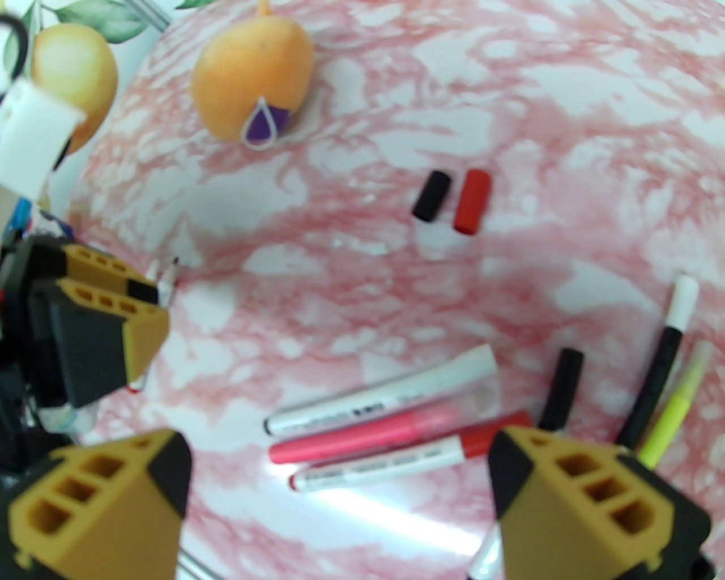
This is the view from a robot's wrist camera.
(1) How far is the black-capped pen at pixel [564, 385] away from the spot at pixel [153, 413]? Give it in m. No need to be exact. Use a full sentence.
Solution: Measured in 3D, the distance from the black-capped pen at pixel [564, 385] to the spot at pixel [153, 413] is 0.31 m.
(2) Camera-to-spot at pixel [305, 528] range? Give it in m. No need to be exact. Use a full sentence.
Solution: The range from the camera to the spot at pixel [305, 528] is 0.20 m.
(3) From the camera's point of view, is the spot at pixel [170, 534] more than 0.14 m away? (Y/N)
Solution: N.
